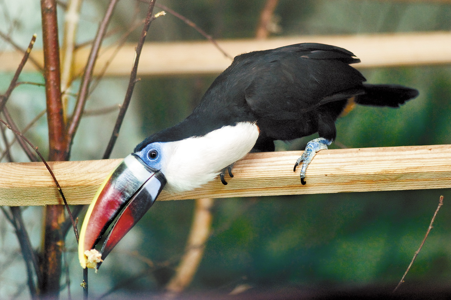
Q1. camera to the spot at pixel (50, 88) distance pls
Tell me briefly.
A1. Maybe 0.624 metres.

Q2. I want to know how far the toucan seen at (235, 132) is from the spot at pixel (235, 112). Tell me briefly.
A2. Around 0.039 metres.

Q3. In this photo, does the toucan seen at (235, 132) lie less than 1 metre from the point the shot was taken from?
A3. Yes

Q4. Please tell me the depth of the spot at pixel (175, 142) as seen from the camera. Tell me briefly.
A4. Its depth is about 0.570 metres.

